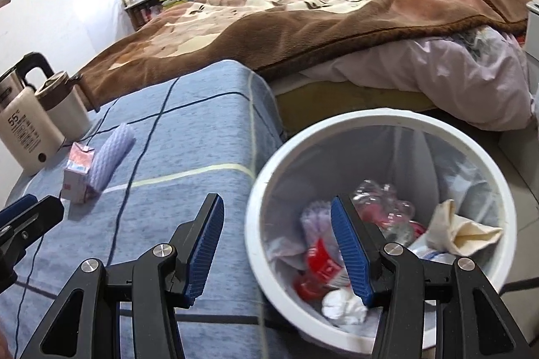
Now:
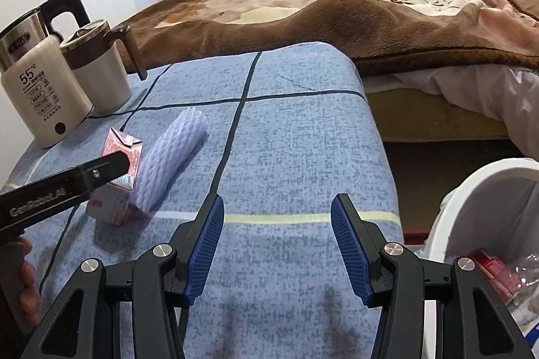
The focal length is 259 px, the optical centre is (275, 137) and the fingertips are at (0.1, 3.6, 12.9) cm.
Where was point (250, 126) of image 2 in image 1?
[161, 129]
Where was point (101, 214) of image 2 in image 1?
[71, 195]
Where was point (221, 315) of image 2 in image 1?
[131, 236]
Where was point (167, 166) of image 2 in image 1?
[108, 161]
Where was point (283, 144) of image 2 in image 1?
[177, 135]
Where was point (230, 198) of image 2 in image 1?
[143, 172]
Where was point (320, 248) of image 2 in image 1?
[186, 188]
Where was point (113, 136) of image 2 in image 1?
[75, 147]
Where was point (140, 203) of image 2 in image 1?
[93, 184]
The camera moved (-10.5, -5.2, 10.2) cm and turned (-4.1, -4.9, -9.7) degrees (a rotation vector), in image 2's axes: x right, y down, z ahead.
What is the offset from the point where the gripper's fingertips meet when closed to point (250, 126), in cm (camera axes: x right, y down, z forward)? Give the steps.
Same point in image 1: (161, 129)
Lens distortion: too large to triangulate
Depth by eye ≈ 25.9 cm
Right of the camera = (x − centre x) × depth ÷ focal length = (250 − 275) × 25.9 ÷ 259 = -2.5 cm
Down from the camera = (y − centre y) × depth ÷ focal length = (126 − 137) × 25.9 ÷ 259 = -1.1 cm
Offset = (right, down, depth) − fingertips = (-2.5, -1.1, 25.9) − (0.1, 3.6, 12.9) = (-2.6, -4.7, 13.0) cm
Between the fingers? no
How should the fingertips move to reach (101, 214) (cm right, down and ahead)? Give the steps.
Same point in image 1: (71, 195)
Lens distortion: too large to triangulate
Depth by eye ≈ 17.1 cm
Right of the camera ≈ -14.4 cm
Down from the camera ≈ 6.4 cm
Offset = (right, down, depth) − fingertips = (-14.4, 6.4, 17.1) − (0.1, 3.6, 12.9) = (-14.5, 2.8, 4.2) cm
Between the fingers? no
